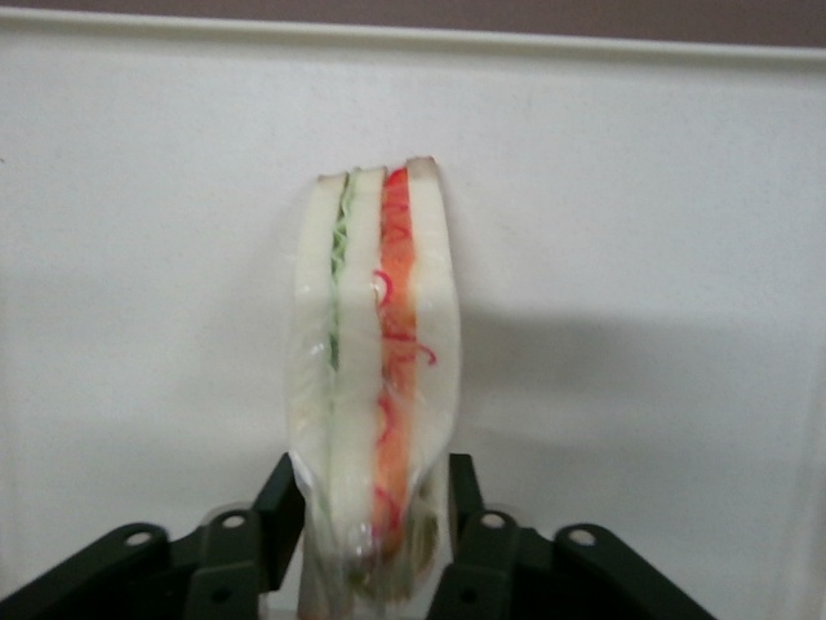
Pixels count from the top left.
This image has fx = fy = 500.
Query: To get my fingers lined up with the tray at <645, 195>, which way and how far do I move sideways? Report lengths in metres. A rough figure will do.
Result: 0.10 metres right.
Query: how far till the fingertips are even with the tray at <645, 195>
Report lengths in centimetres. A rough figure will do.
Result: 5 centimetres.
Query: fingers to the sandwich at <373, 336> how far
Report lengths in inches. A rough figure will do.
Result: 2 inches.
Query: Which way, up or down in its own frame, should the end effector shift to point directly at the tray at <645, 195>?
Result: Up.
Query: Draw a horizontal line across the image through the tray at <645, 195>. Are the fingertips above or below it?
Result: Below.
